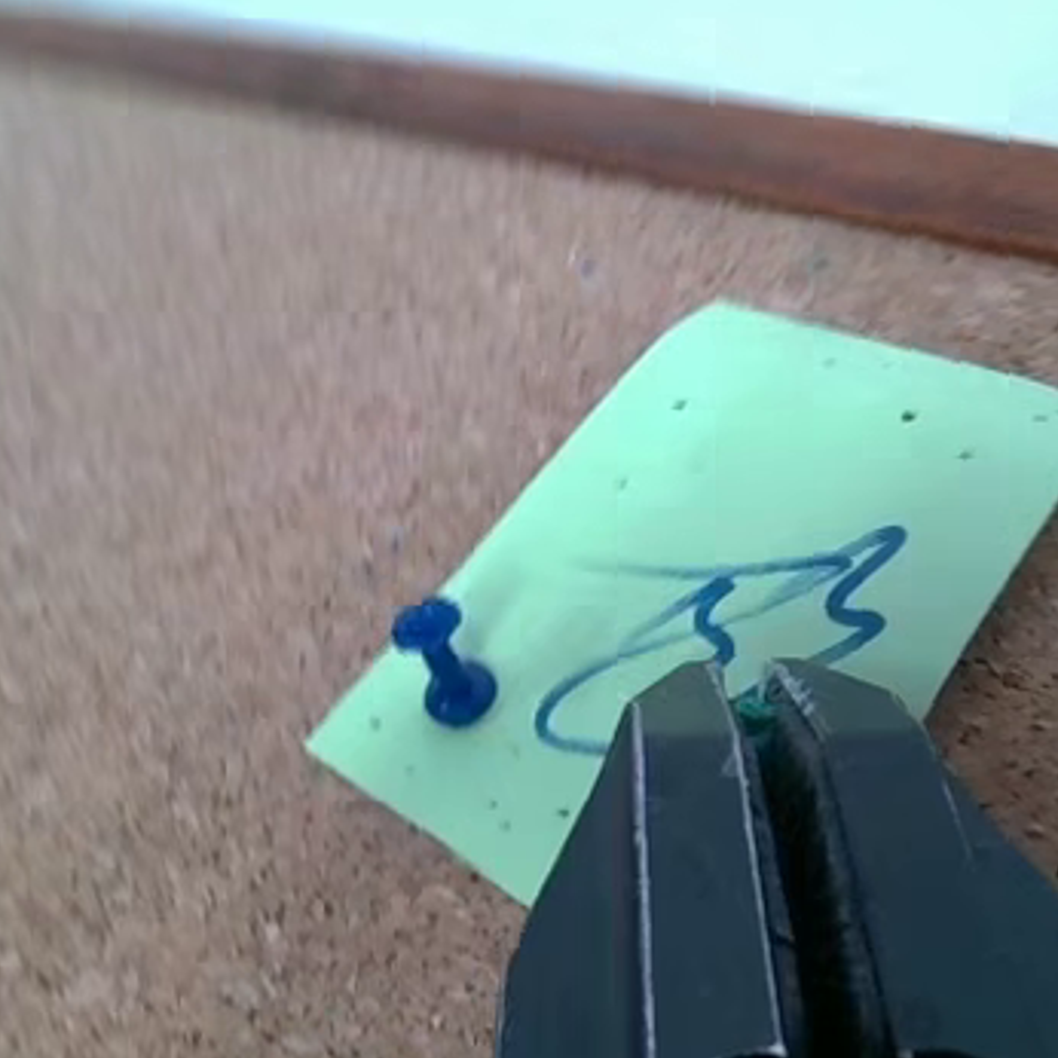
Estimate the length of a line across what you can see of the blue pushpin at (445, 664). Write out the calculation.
Actual span: about 1.6 cm
Edges: (416, 606), (475, 723)
Span in the image = sqrt((475 - 416)^2 + (723 - 606)^2) = 131 px
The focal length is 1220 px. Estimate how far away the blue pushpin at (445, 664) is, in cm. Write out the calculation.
Distance = focal length * actual span / span in the image = 1220 * 1.6 / 131 = 14.9 cm
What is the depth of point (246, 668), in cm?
16.6
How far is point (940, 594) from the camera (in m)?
0.141
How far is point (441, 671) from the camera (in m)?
0.149
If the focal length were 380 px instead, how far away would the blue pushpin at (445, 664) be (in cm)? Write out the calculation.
Distance = focal length * actual span / span in the image = 380 * 1.6 / 131 = 4.6 cm
